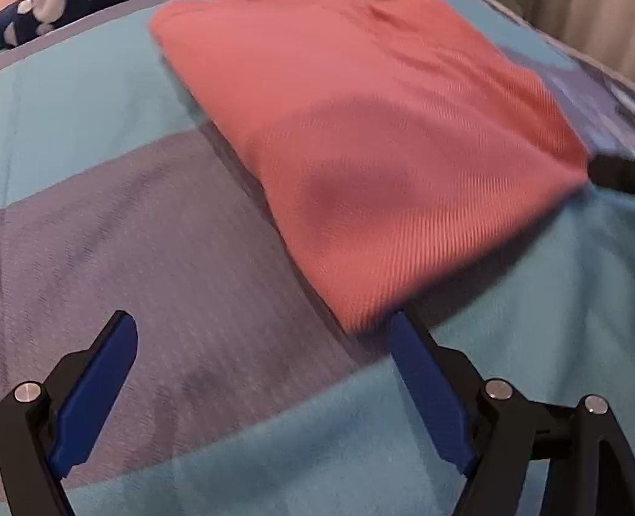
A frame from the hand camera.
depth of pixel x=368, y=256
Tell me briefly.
Roughly 13.2 cm.
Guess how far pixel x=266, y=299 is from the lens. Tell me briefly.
It's roughly 14.2 cm from the lens.
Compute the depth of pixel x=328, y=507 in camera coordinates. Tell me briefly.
Roughly 10.2 cm from the viewpoint.
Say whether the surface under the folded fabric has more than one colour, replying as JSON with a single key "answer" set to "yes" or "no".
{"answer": "yes"}
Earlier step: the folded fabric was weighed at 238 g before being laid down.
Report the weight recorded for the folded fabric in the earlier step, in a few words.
238 g
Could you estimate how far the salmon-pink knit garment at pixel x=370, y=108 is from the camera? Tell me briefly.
I'd estimate 15.1 cm.
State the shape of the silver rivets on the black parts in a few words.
round
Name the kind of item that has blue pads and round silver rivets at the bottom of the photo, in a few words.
gripper jaws
